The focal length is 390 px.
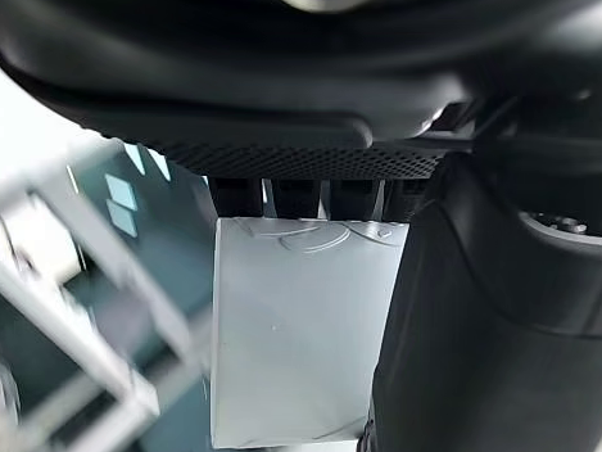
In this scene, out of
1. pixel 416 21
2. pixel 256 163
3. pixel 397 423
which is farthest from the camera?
pixel 256 163

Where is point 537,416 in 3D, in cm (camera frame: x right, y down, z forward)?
(3.6, 2.9, 5.6)

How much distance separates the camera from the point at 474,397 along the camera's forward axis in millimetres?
57

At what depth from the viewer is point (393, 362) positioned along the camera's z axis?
72 mm

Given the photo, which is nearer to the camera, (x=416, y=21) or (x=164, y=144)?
(x=416, y=21)

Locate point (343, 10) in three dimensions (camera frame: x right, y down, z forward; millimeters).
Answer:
(5, -24, 45)

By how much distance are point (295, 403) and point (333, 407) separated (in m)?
0.011

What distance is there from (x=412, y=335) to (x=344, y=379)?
0.049 meters

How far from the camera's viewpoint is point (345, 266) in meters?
0.112

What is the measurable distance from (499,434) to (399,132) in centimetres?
5.0

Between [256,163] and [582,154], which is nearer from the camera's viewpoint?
[582,154]

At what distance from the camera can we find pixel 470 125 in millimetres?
62

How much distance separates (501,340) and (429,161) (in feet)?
0.127

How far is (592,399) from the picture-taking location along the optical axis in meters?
0.054

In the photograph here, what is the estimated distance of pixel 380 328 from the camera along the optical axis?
10.9cm

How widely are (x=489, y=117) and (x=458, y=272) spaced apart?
22 millimetres

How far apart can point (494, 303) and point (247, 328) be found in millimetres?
75

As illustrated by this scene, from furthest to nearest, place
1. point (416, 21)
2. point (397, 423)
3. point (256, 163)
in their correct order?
point (256, 163), point (397, 423), point (416, 21)

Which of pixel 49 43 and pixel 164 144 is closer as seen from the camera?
pixel 49 43

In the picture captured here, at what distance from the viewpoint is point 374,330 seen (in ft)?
0.358

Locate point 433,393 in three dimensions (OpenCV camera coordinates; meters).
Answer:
(0.022, 0.028, 0.063)

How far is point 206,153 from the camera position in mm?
87

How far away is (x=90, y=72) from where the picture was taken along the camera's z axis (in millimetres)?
53
